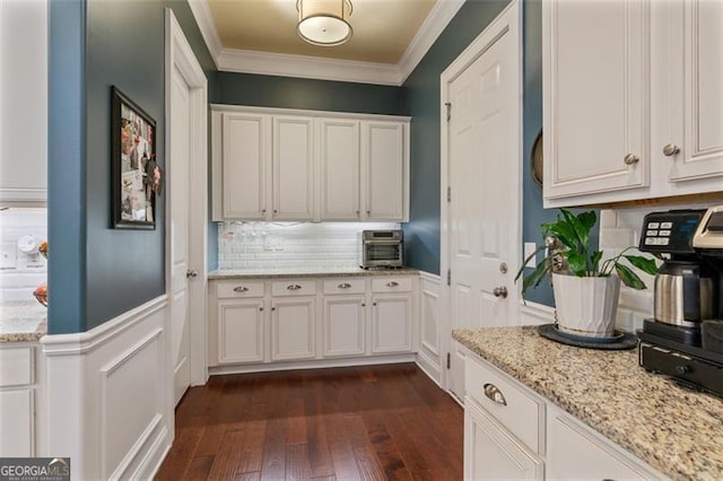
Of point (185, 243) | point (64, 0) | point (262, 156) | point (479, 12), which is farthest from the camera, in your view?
point (262, 156)

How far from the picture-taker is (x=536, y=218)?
70.0 inches

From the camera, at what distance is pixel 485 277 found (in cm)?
224

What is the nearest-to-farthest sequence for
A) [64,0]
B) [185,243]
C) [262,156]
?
1. [64,0]
2. [185,243]
3. [262,156]

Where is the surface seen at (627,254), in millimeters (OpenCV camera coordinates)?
(957, 51, 1277)

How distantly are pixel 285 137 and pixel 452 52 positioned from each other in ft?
5.37

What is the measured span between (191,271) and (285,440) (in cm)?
147

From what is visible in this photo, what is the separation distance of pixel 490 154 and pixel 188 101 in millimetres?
2308

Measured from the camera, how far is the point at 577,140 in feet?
3.90

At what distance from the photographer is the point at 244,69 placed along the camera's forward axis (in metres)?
3.50

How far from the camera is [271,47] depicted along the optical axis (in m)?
3.37

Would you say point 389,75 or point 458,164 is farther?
point 389,75

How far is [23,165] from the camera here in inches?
51.5

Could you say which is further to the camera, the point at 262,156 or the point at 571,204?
the point at 262,156

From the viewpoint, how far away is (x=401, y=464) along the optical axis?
1.89 m

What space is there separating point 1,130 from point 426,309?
287cm

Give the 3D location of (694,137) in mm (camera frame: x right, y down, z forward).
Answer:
(786, -244, 838)

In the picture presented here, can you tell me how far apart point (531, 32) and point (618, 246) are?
3.87 ft

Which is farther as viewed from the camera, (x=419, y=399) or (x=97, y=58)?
(x=419, y=399)

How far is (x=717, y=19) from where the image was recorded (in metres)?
0.79

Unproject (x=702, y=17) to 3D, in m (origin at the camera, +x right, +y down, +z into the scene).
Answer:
(0.78, -0.51, 0.81)

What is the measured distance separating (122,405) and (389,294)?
222 cm

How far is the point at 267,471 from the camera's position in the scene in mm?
1831
